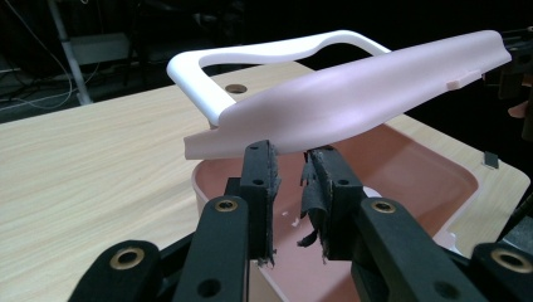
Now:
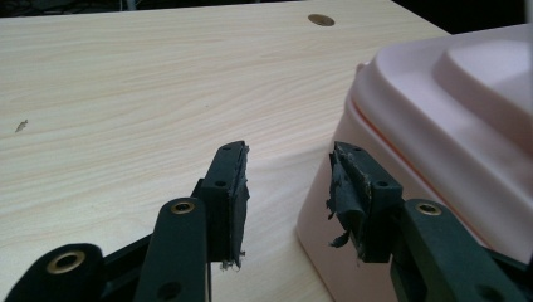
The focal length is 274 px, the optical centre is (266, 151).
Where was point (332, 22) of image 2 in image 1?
[245, 89]
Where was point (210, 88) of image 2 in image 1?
[142, 163]
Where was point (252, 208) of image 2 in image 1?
hidden
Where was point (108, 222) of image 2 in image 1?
[61, 283]
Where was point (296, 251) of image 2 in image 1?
hidden
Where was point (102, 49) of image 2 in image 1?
[50, 146]
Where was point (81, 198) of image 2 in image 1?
[37, 270]
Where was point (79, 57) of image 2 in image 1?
[30, 156]
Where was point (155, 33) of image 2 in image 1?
[95, 124]
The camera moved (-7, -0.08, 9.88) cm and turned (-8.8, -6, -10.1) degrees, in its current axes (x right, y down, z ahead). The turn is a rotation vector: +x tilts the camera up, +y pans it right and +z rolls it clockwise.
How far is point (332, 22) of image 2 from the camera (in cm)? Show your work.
Same point in image 1: (245, 89)
Lens distortion: small
Without the rotation = (245, 89) rotated by (8.8, 6, 10.1) degrees = (289, 43)
Disparity in x = 289 - 332 = -43 px
Pixels from centre = 289 - 266 = 23 px
Depth = (focal length * move right - pixels from centre * move ahead) / disparity = (274 * (-7) - 23 * 9.88) / (-43) = (-1918 - 227.24) / (-43) = -2145.24 / (-43) = 49.9 cm
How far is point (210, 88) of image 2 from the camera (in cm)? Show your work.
Same point in image 1: (142, 163)
Lens distortion: small
Without the rotation = (142, 163) rotated by (8.8, 6, 10.1) degrees = (177, 102)
Disparity in x = 177 - 210 = -33 px
Pixels from centre = 177 - 266 = -89 px
Depth = (focal length * move right - pixels from centre * move ahead) / disparity = (274 * (-7) - (-89) * 9.88) / (-33) = (-1918 - (-879.32)) / (-33) = -1038.68 / (-33) = 31.5 cm
